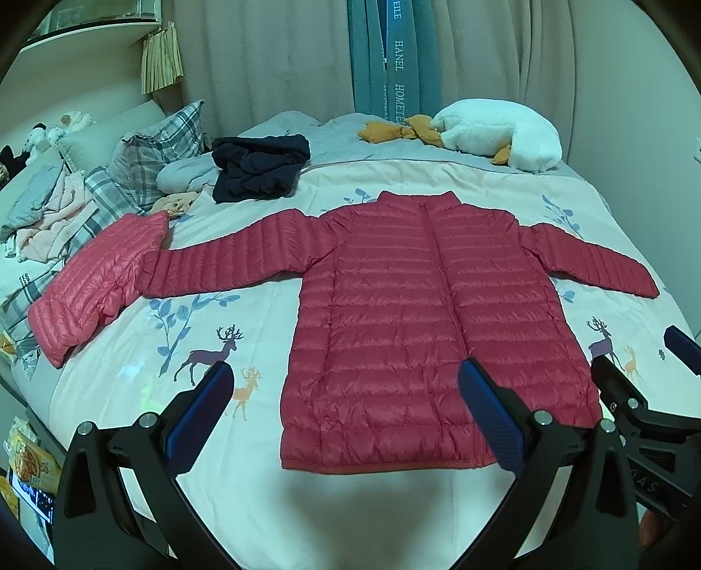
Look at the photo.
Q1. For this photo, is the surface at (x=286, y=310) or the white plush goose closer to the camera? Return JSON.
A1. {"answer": "surface at (x=286, y=310)"}

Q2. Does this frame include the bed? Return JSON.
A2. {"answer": true}

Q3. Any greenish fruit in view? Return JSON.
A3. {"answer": false}

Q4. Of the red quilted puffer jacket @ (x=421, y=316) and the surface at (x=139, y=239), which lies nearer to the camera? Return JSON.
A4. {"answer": "red quilted puffer jacket @ (x=421, y=316)"}

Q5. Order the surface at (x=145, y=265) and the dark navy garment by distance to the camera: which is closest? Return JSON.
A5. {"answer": "surface at (x=145, y=265)"}

